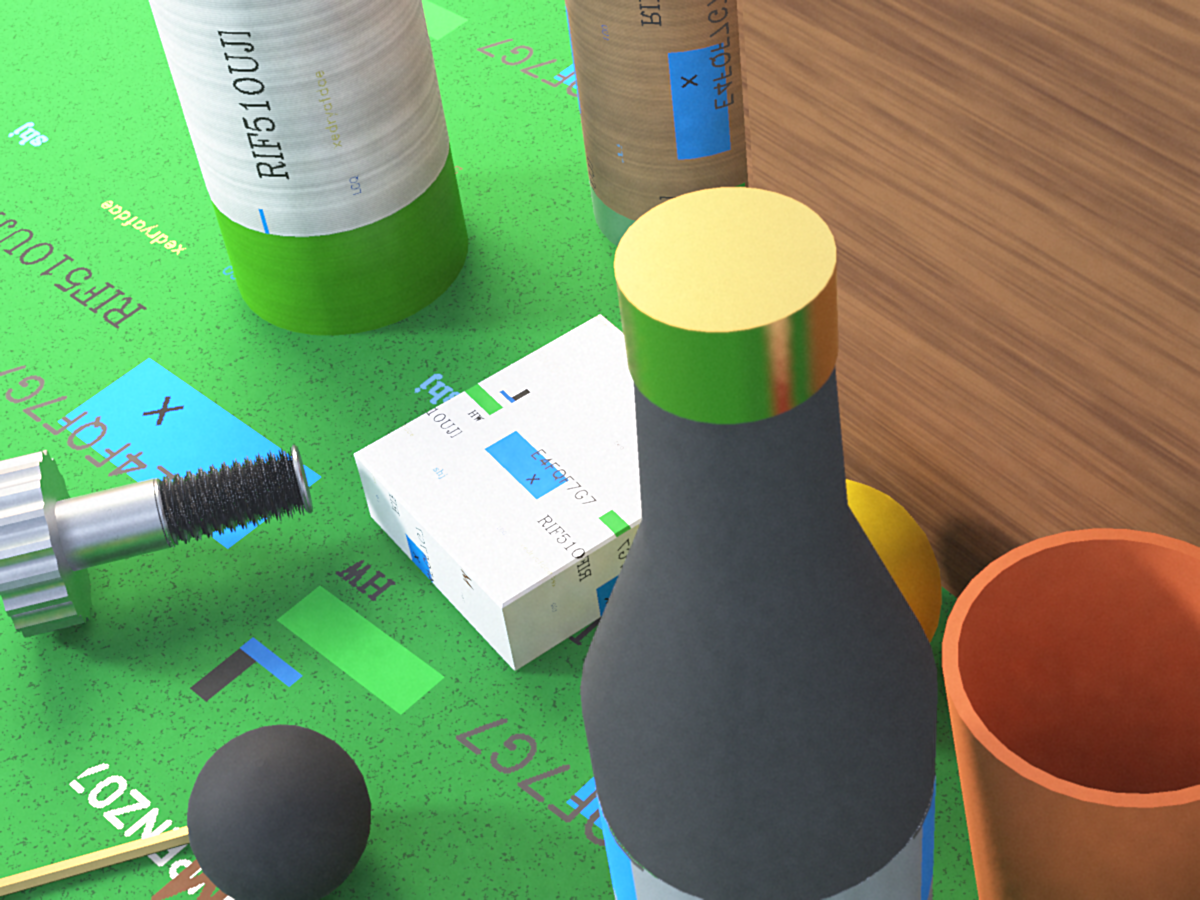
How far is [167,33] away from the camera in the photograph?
0.556 metres

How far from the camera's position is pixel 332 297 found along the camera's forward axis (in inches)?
23.88

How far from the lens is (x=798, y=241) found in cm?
26.9

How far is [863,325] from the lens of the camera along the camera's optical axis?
0.487m

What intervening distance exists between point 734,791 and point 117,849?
0.749 ft

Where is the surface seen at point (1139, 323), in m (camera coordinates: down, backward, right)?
(-0.026, -0.402, 0.109)

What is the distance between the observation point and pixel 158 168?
0.689 metres

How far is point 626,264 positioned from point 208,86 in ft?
1.048

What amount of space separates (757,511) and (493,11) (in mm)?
488

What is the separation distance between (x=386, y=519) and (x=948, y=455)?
158mm

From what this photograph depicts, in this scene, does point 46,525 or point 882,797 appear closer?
point 882,797

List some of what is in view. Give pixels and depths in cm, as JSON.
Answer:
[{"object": "ball", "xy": [279, 815], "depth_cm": 44.6}, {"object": "box", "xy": [520, 491], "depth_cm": 52.5}]

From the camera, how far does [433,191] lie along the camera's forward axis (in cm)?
60.3

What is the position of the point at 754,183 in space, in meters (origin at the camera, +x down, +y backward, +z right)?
(-0.066, -0.493, 0.038)

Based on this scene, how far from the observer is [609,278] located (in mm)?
623

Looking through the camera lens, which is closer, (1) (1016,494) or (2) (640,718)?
(2) (640,718)

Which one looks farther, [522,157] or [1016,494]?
[522,157]

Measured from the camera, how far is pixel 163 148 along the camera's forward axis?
2.287ft
